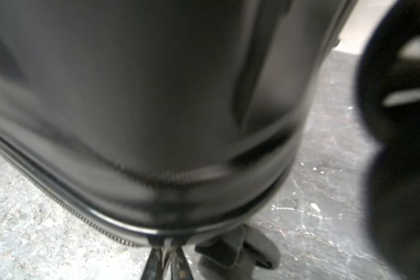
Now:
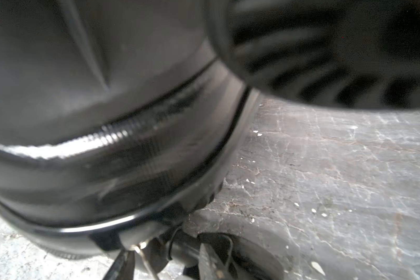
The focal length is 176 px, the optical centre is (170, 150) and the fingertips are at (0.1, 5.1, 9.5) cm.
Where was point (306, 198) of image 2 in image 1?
[309, 159]
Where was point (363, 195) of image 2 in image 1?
[351, 160]
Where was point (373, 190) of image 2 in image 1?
[358, 156]
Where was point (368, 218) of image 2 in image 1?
[353, 176]
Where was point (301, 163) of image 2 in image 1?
[307, 133]
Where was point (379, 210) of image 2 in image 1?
[361, 171]
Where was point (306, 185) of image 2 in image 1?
[310, 150]
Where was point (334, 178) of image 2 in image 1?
[331, 146]
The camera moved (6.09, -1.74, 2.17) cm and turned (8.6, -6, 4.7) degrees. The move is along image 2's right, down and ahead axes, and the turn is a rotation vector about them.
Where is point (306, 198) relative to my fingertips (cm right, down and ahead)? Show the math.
In image 1: (309, 159)
Lens distortion: small
With the camera's turn undone = (309, 159) rotated by (-8.6, 6, -4.7) degrees = (346, 174)
Disparity in x = 346 - 306 = 40 px
Pixels from centre = 346 - 170 = 176 px
Depth = (focal length * move right - pixels from centre * move ahead) / disparity = (176 * 6.09 - 176 * 2.17) / 40 = (1071.84 - 381.92) / 40 = 689.92 / 40 = 17.2 cm
Right of the camera ≈ 13.3 cm
Down from the camera ≈ 4.3 cm
From the fingertips = (right, down, depth) - fingertips = (13.3, 4.3, 17.2) - (0.1, 5.1, 9.5) = (13.2, -0.8, 7.7) cm
Would the fingertips close on that exact spot? no
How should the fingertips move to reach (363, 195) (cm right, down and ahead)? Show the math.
In image 1: (351, 160)
Lens distortion: small
With the camera's turn undone = (351, 160) rotated by (-8.6, 6, -4.7) degrees = (398, 172)
Disparity in x = 398 - 363 = 35 px
Pixels from centre = 398 - 170 = 228 px
Depth = (focal length * move right - pixels from centre * move ahead) / disparity = (176 * 6.09 - 228 * 2.17) / 35 = (1071.84 - 494.76) / 35 = 577.08 / 35 = 16.5 cm
Right of the camera ≈ 18.1 cm
Down from the camera ≈ 3.9 cm
From the fingertips = (right, down, depth) - fingertips = (18.1, 3.9, 16.5) - (0.1, 5.1, 9.5) = (18.0, -1.2, 7.0) cm
Would the fingertips close on that exact spot? no
